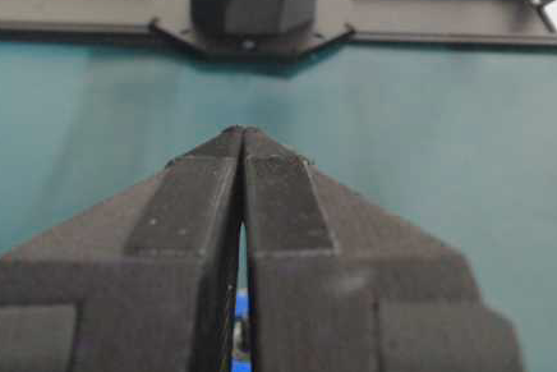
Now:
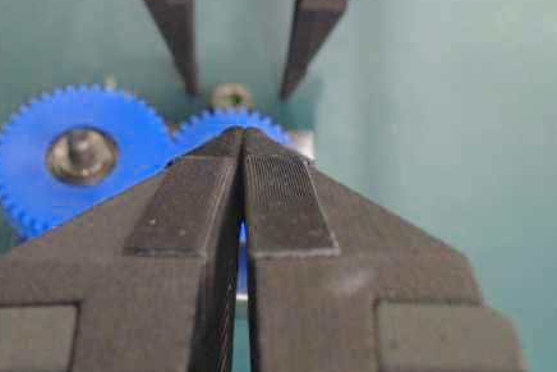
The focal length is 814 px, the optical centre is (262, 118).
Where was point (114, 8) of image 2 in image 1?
hidden
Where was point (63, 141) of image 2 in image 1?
hidden
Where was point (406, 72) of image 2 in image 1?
hidden
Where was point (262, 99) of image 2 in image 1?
hidden
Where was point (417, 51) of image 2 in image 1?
hidden
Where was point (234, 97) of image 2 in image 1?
hidden
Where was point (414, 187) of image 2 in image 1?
out of view
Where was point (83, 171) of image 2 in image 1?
hidden
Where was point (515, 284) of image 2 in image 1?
out of view
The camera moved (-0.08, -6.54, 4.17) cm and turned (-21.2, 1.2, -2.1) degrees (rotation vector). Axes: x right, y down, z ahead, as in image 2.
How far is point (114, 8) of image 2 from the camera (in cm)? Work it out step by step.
Same point in image 1: hidden, so can't triangulate
Depth ~ 49.4 cm
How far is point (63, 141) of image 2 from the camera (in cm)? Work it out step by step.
Same point in image 1: hidden, so can't triangulate
Depth ~ 37.9 cm
